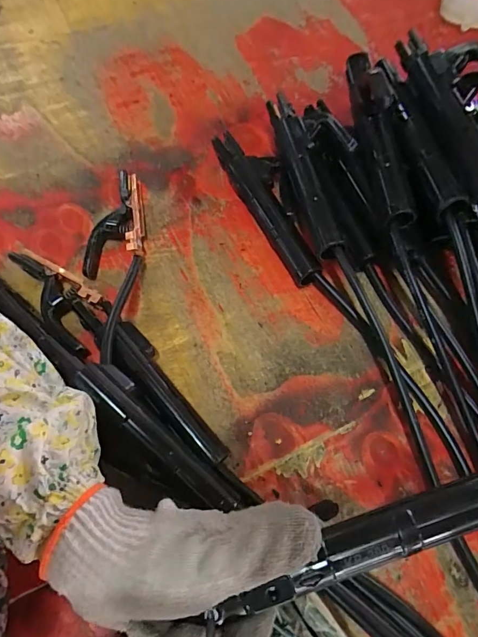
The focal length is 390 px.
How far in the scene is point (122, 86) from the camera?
51.6 centimetres

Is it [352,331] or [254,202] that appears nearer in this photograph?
[352,331]

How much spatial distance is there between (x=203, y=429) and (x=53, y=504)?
13.6 centimetres

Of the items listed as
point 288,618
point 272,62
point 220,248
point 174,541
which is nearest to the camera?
point 174,541

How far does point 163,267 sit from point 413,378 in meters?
0.27

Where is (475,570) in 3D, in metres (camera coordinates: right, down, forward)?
(0.194, 0.207, 0.292)

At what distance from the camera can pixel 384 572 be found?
29.1 cm

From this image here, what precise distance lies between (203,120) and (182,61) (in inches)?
3.59

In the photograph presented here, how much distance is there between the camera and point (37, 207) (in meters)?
0.43

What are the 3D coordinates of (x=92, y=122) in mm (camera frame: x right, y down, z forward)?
(-166, -219, 484)

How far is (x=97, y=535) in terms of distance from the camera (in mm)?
196

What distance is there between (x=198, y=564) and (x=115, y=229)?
324mm

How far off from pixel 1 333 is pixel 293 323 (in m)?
0.24

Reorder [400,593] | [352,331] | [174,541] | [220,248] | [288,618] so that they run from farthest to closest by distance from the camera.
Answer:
[220,248], [352,331], [400,593], [288,618], [174,541]

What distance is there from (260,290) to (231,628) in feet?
0.93

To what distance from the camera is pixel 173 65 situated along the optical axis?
0.53 metres

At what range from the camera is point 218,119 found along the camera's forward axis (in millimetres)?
488

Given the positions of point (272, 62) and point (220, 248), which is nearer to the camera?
point (220, 248)

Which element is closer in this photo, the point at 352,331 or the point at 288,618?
the point at 288,618

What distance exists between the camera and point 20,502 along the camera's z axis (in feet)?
0.66

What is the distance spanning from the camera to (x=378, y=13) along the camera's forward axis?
61.7cm

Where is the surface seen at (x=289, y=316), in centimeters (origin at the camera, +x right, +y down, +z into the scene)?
(5.1, 0.0, 38.9)

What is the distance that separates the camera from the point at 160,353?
14.49 inches
